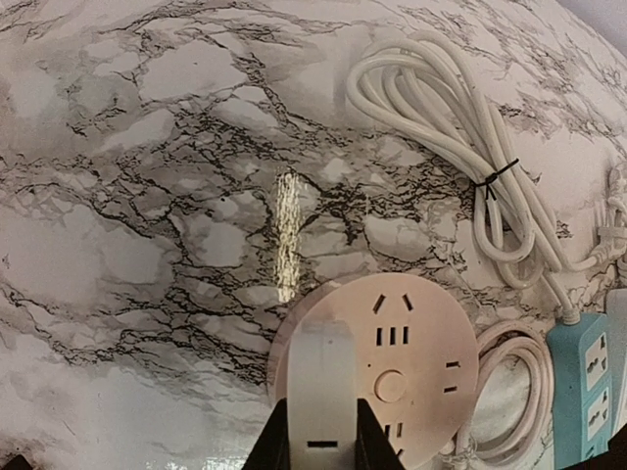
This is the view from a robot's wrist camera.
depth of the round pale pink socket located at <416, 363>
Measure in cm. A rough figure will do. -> 14 cm
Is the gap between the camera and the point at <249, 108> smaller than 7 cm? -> no
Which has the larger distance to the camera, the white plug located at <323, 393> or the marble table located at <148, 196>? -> the marble table
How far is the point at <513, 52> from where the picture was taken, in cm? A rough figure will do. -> 23 cm
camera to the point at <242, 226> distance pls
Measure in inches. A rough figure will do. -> 6 in
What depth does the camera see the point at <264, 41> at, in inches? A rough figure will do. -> 7 in
